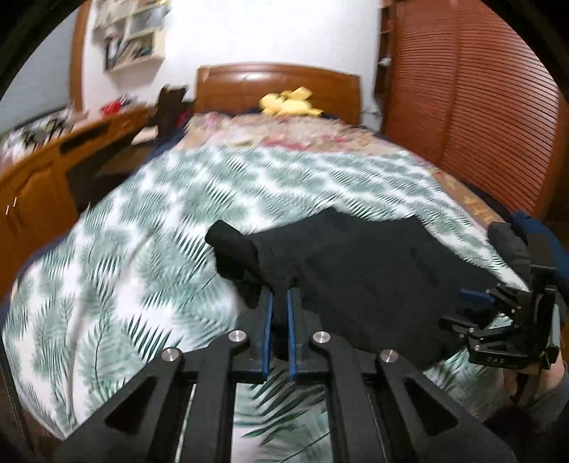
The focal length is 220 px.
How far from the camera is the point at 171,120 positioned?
1.128 meters

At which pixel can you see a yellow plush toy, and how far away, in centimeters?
(288, 103), 147.5 centimeters

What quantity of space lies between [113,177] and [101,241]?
874mm

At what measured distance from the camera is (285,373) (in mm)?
199

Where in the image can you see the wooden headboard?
[277, 86]

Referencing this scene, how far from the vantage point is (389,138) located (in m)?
1.475

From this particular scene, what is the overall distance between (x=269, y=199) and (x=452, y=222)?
54.8 centimetres

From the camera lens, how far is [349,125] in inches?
63.79

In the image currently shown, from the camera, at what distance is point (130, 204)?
1.594 feet

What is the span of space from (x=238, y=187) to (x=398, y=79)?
1606mm

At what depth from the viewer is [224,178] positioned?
0.606 meters

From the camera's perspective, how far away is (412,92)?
1083 millimetres

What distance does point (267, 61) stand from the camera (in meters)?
1.452

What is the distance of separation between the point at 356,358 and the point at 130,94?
2435 millimetres

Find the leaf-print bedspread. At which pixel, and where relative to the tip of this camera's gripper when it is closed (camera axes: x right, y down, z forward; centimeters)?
[125,249], offset (-29.5, -1.1, 20.0)

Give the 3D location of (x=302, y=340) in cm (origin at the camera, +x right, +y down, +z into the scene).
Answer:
(0.8, 4.1, 8.0)

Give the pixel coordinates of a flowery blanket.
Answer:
(285, 132)

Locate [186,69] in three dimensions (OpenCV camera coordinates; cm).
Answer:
(-85.9, -148.4, 138.0)

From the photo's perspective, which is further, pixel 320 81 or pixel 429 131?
pixel 320 81

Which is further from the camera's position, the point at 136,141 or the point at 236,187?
the point at 136,141

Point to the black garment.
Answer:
(373, 285)

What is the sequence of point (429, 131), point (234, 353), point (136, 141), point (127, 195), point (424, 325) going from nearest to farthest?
point (234, 353) → point (424, 325) → point (127, 195) → point (429, 131) → point (136, 141)
